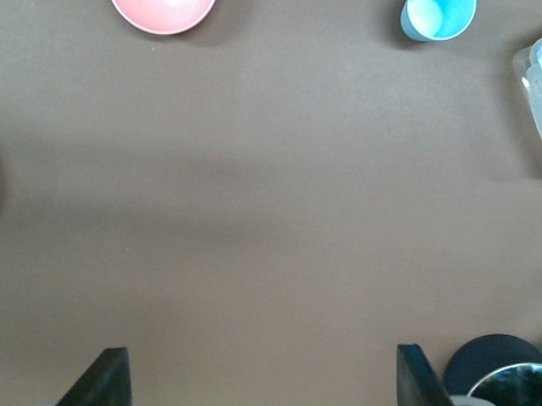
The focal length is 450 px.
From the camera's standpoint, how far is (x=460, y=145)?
59.8cm

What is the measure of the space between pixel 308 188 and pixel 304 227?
0.055 m

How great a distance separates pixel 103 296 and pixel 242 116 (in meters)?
0.330

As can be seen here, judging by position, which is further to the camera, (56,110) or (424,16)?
(56,110)

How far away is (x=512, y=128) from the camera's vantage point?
0.589m

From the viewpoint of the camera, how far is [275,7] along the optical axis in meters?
0.578

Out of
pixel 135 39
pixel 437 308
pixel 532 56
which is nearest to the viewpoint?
pixel 532 56

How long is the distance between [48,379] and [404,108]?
653 mm

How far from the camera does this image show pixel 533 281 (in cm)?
62.9

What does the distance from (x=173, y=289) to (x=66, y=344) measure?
0.186 m

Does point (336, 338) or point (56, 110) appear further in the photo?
point (336, 338)

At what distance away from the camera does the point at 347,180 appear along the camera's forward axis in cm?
61.6

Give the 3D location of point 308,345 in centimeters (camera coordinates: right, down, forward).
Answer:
(5.6, 20.9, 66.8)

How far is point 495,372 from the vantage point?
57.0 centimetres

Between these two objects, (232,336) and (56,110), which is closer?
(56,110)

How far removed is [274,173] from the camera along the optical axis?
620 mm

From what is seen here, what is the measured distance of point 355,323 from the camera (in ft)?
2.154

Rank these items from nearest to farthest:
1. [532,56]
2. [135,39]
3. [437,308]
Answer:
[532,56], [135,39], [437,308]

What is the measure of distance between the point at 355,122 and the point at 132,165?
30.9 centimetres

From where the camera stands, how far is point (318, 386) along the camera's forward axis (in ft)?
2.230

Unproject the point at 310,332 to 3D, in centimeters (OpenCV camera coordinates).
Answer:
(5.9, 18.9, 66.3)

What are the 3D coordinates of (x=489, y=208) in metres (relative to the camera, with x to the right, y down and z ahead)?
(0.304, 0.008, 0.612)

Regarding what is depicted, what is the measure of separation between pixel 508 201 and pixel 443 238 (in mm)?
103
